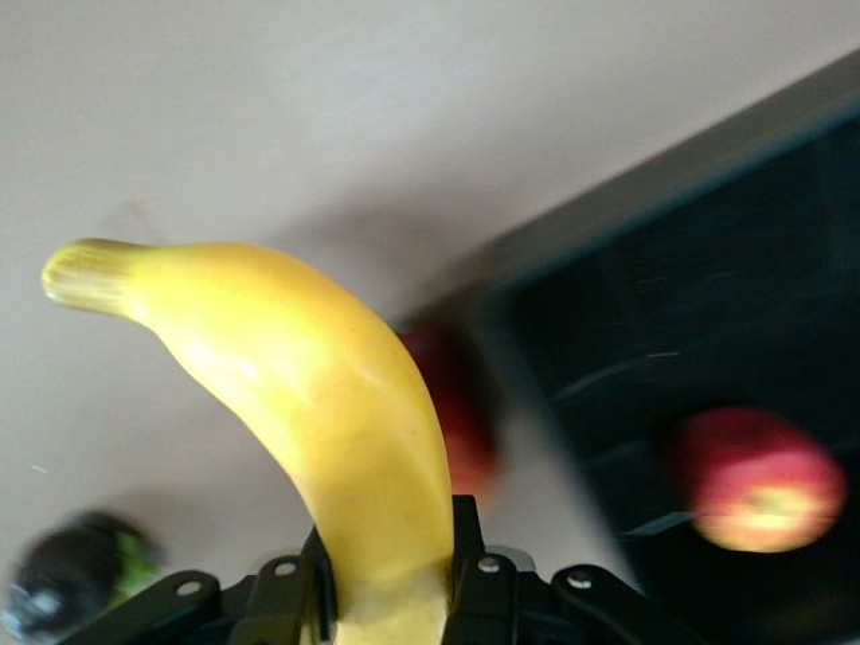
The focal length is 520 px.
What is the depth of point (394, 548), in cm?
12.1
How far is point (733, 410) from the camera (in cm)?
29.3
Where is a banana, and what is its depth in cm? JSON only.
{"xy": [270, 335], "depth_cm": 10.7}
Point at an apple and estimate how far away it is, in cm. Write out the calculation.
Location: (762, 487)
Edges: (757, 409), (757, 551)
Size in the image = 551 − 409 = 142 px
Actual size ≈ 7.4 cm
Distance from the camera = focal length × actual size ÷ size in the image = 520 × 7.4 ÷ 142 = 27.1 cm
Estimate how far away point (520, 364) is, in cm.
29.2
